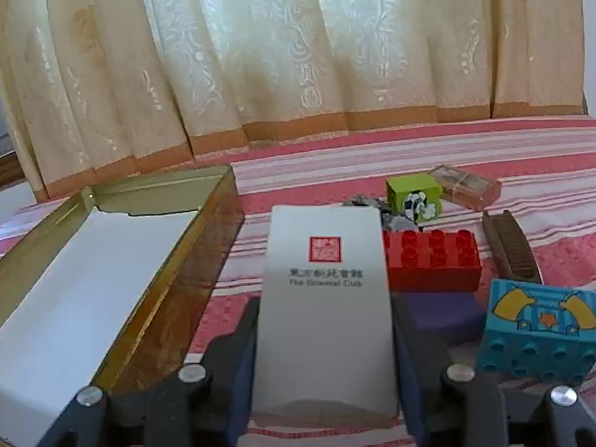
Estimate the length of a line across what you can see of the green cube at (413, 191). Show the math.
Actual size: about 4.2 cm
Edge pixels: (411, 174), (418, 223)
Size in pixels = sqrt((418 - 411)^2 + (223 - 174)^2) = 49 px
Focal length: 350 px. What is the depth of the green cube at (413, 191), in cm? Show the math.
Depth = focal length * actual size / size in pixels = 350 * 4.2 / 49 = 30.0 cm
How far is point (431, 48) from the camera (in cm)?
49.7
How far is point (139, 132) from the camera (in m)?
0.479
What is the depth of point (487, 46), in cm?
49.4
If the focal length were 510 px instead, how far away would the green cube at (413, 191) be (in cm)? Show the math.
Depth = focal length * actual size / size in pixels = 510 * 4.2 / 49 = 43.7 cm
